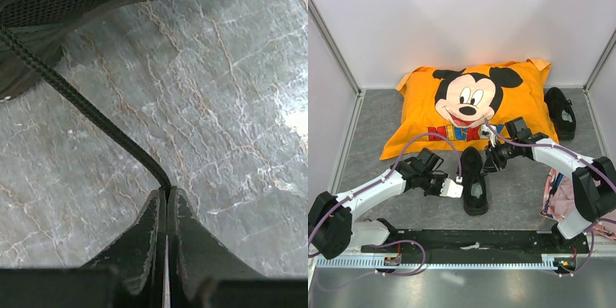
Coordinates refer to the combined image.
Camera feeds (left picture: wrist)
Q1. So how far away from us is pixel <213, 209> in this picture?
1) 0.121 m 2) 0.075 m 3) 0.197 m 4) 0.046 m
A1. 3

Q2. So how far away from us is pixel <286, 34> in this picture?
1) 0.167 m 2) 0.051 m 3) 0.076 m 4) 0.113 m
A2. 1

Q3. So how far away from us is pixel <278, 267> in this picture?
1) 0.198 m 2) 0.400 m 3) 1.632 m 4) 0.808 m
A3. 1

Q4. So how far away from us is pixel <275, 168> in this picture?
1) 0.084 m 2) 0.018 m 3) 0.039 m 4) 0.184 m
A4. 4

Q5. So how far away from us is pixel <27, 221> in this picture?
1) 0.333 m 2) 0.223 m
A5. 2

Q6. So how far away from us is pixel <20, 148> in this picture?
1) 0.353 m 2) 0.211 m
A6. 2

